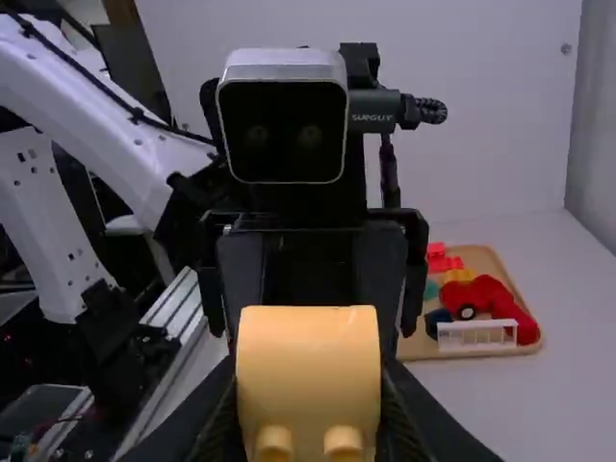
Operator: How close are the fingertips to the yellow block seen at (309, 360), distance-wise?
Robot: It measures 1.6 centimeters.
